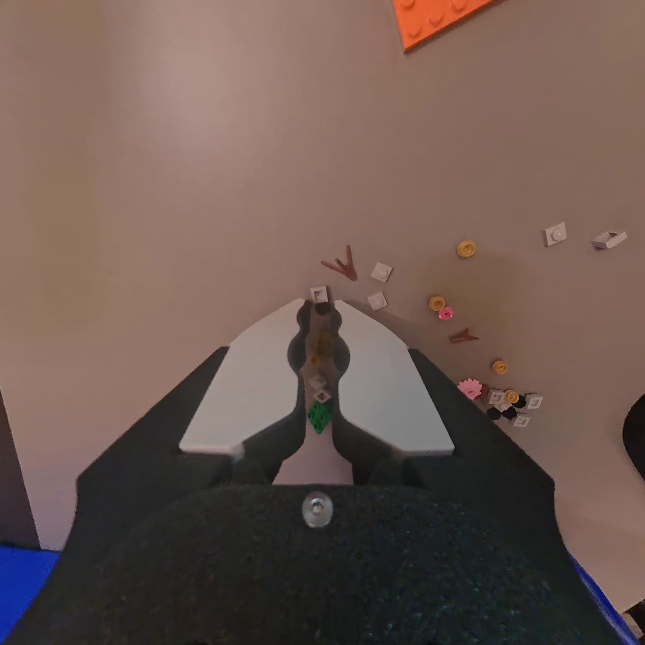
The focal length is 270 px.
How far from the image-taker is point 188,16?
0.101 metres

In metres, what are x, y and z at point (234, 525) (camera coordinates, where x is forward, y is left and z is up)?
(0.047, 0.015, -0.035)

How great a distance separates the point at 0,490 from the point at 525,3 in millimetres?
433

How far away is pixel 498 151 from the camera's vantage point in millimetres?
115

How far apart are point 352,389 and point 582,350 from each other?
156 mm

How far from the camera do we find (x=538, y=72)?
0.341ft

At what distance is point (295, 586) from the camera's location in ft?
0.133

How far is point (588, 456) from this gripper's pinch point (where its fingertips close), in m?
0.212

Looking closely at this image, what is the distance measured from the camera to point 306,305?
0.397ft

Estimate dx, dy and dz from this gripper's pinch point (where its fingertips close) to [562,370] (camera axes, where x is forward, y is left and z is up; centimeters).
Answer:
(1.4, -14.1, -3.7)

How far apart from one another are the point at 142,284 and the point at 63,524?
252 millimetres

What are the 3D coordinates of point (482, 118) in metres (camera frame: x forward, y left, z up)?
(0.111, -0.065, 0.083)

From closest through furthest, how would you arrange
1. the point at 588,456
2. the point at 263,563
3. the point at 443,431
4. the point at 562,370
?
1. the point at 263,563
2. the point at 443,431
3. the point at 562,370
4. the point at 588,456

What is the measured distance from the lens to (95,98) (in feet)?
0.366

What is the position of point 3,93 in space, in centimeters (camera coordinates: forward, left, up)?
(11.2, 13.2, 9.5)

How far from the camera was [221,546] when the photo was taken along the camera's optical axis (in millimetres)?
44

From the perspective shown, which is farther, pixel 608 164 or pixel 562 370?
pixel 562 370

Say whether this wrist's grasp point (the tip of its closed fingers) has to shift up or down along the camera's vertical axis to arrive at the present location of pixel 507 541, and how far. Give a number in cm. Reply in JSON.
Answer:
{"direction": "down", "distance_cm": 4.6}

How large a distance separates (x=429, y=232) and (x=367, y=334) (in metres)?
0.065

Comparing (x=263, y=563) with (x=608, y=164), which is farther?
(x=608, y=164)

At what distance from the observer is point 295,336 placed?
9.9cm

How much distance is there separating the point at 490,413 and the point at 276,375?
0.153 m

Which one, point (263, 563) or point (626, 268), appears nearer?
point (263, 563)

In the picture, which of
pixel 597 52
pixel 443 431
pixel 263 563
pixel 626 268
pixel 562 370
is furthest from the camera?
pixel 562 370

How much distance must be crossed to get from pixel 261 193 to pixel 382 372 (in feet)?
0.319

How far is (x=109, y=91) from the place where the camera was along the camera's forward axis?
4.35 inches

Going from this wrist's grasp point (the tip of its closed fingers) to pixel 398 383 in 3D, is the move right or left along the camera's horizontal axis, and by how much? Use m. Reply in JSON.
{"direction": "right", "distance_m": 0.024}
